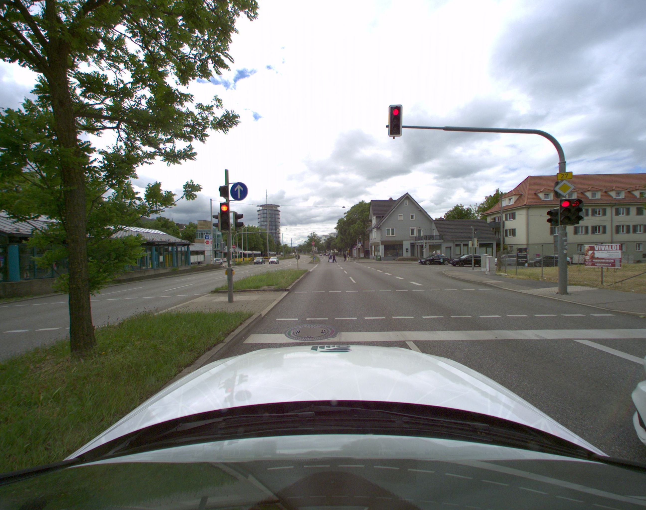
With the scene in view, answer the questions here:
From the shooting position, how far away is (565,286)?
934cm

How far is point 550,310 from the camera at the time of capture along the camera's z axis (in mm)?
6274

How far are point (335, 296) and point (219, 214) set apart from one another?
4801 millimetres

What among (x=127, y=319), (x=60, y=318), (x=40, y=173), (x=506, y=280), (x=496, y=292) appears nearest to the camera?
(x=40, y=173)

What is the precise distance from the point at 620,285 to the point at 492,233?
36162 millimetres

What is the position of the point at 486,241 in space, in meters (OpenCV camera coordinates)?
(25.92, -1.96, 39.52)

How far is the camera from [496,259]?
48.5 feet

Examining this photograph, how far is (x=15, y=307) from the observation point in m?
9.18

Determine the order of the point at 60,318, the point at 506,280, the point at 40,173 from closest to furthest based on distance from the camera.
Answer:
the point at 40,173
the point at 60,318
the point at 506,280

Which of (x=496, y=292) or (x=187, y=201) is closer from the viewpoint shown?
(x=187, y=201)

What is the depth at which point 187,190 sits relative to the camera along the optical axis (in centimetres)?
382

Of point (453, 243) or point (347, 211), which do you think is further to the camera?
point (347, 211)

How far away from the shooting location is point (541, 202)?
3898 cm

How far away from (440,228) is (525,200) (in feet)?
47.5

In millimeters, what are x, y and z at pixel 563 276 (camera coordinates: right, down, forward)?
(11473, 1071, 11728)

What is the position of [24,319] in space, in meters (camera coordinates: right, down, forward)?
(-8.63, 1.85, 6.89)

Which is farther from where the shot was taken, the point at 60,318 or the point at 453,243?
the point at 453,243

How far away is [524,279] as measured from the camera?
11660 millimetres

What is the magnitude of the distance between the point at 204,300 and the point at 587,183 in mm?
61645

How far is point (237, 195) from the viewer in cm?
777

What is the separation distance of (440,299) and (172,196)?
7.93 meters

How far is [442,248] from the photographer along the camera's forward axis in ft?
130

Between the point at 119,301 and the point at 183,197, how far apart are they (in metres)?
8.37
